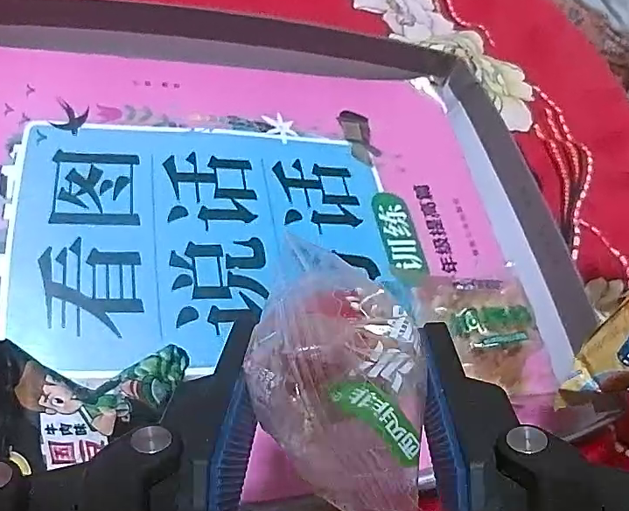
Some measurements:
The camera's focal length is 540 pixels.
How far off is pixel x=180, y=87 from pixel x=198, y=108 (metres)? Round it.
Answer: 0.02 metres
How far is pixel x=600, y=31 from me, looking through this camera (metres)? Round it.
Answer: 1.16 metres
Report the depth value at pixel x=304, y=33. Measure in metres. Round it.
Answer: 0.27 metres
